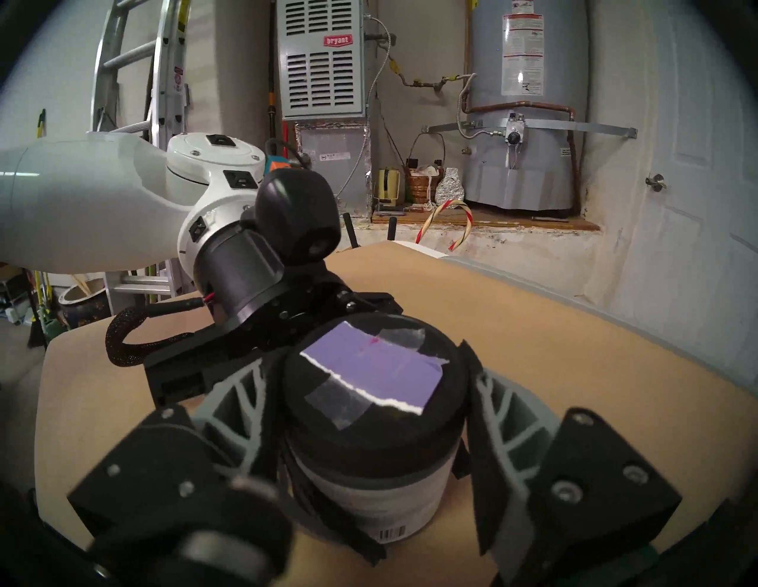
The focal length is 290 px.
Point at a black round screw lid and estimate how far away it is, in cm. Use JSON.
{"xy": [395, 442], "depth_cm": 7.4}
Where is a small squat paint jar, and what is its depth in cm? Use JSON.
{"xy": [375, 483], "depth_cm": 7.9}
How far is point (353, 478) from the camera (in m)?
0.078
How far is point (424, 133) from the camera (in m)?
1.668
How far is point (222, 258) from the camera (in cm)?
14.7
